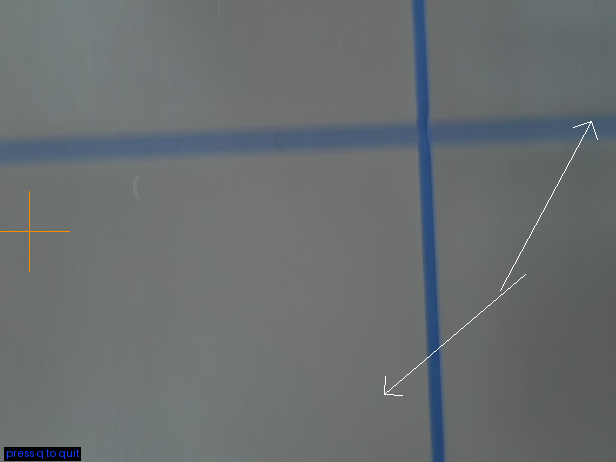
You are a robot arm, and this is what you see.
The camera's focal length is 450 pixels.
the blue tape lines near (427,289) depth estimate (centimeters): 35.9
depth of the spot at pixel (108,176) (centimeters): 36.8
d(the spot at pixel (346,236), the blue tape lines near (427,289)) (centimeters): 7.7
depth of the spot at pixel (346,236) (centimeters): 36.2
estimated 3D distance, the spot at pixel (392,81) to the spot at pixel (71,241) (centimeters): 29.3
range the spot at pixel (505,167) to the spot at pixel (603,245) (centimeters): 9.9
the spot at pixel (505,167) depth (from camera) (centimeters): 35.9
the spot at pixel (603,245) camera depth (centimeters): 35.6
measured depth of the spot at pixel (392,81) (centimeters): 36.3
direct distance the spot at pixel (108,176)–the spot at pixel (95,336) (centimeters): 13.2
